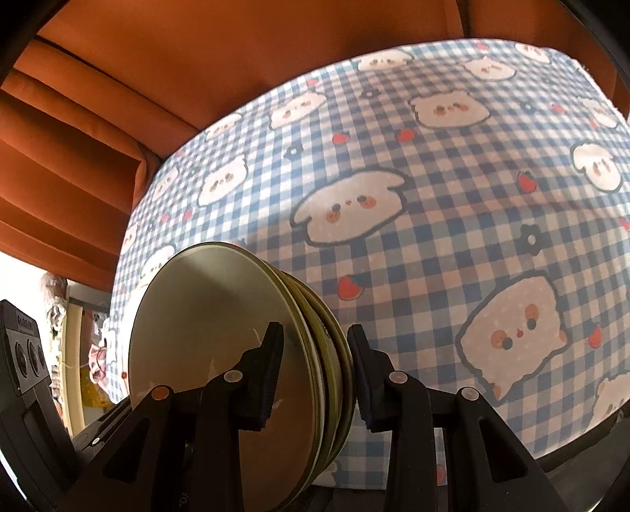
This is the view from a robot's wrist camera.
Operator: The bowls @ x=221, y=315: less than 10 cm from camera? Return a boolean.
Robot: False
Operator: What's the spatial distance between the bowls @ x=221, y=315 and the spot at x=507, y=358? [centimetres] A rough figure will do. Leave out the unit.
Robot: 20
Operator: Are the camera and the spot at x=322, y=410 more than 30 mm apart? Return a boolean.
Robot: True
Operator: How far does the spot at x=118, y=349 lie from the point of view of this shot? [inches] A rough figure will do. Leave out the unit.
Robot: 14
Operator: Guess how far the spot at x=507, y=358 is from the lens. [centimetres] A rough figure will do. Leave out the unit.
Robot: 13
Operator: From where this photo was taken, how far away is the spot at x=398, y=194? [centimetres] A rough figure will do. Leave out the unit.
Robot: 21
